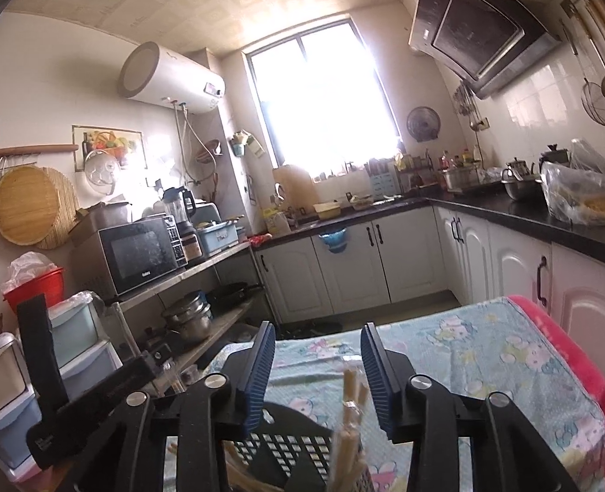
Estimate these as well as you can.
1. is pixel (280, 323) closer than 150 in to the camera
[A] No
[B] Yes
B
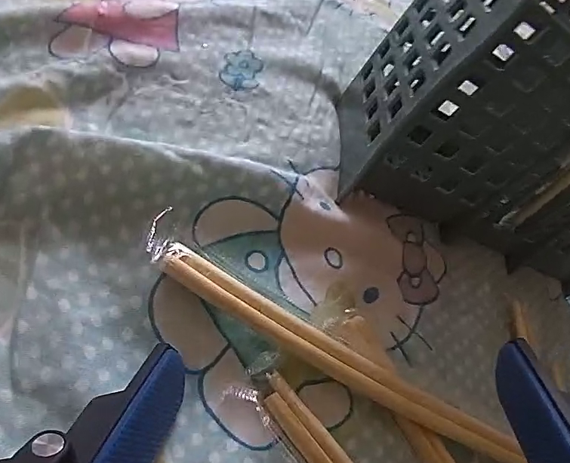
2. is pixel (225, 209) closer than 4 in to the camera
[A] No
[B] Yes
A
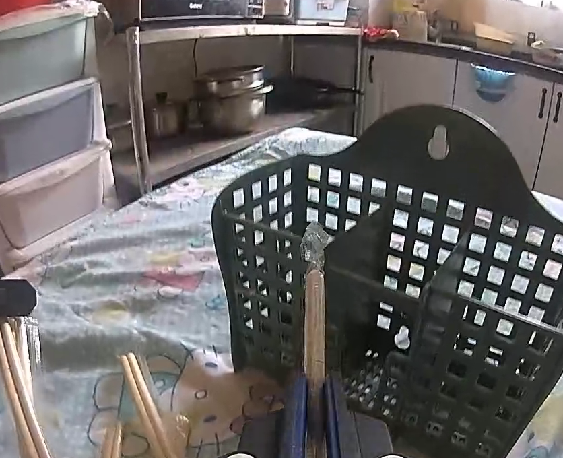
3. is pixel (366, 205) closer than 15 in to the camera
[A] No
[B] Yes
B
